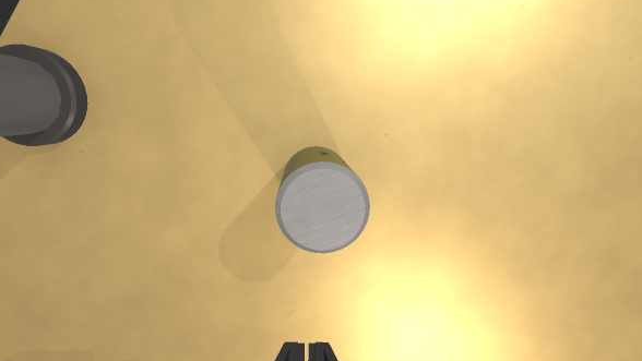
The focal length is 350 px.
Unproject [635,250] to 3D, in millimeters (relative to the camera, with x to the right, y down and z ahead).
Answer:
(347, 77, 396)

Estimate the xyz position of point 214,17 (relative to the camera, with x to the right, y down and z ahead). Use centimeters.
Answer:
(-9.9, -15.1, 32.8)

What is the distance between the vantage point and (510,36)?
34.6 centimetres

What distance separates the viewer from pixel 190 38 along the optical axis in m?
0.33

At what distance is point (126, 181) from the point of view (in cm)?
35.1

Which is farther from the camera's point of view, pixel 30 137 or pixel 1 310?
pixel 1 310

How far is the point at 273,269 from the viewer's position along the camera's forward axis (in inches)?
14.86

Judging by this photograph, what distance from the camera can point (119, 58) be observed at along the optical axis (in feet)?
1.08

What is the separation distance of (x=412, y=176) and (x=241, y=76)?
7.74 inches

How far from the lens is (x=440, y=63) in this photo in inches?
13.67

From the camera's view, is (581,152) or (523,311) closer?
(581,152)

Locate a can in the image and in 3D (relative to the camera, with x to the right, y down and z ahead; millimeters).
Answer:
(321,202), at (0, 15, 241)

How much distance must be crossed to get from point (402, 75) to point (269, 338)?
314mm

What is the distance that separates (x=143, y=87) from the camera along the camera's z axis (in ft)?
1.10

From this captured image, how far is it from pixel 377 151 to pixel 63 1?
322 mm

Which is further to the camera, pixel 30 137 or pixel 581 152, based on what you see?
pixel 581 152

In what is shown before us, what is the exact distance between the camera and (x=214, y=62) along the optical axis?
1.100 ft

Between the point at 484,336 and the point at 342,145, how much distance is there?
0.27m
